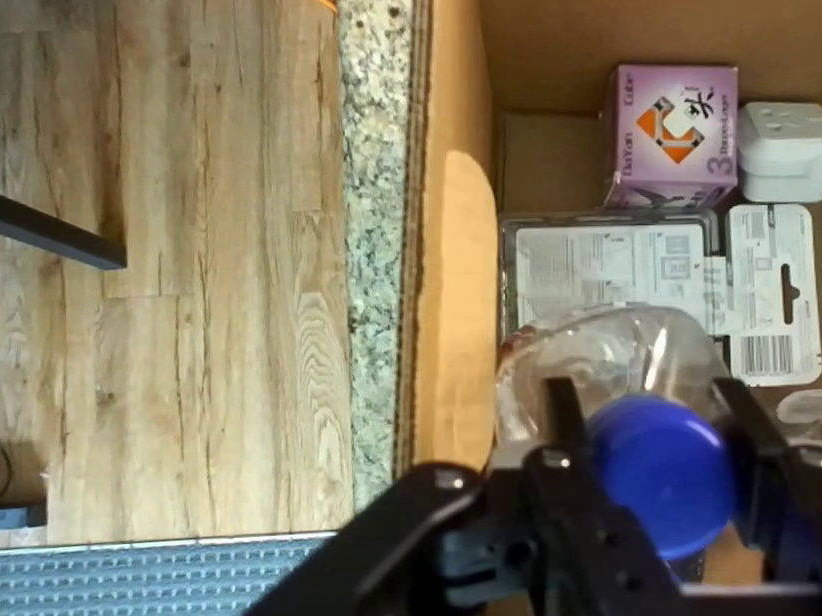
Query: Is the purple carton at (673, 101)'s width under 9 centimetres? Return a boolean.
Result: true
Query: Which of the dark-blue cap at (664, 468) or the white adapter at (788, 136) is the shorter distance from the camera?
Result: the dark-blue cap
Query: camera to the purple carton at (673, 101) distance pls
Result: 36.9 centimetres
